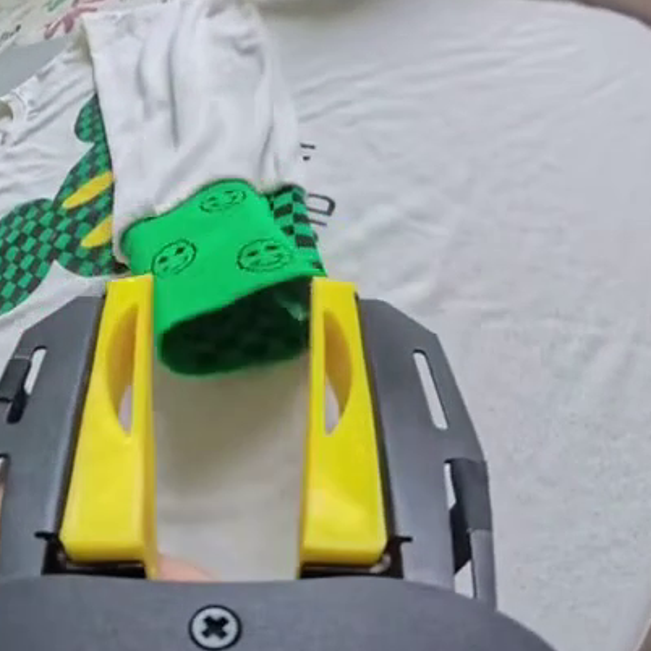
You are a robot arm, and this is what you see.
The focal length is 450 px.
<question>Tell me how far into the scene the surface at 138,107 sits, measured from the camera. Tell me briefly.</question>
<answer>Depth: 65.8 cm.</answer>
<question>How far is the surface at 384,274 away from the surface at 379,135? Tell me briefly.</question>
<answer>Roughly 19.3 cm.</answer>
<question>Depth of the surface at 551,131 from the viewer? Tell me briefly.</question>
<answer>Roughly 45.7 cm.</answer>
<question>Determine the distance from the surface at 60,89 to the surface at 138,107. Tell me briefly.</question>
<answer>About 33.2 cm.</answer>
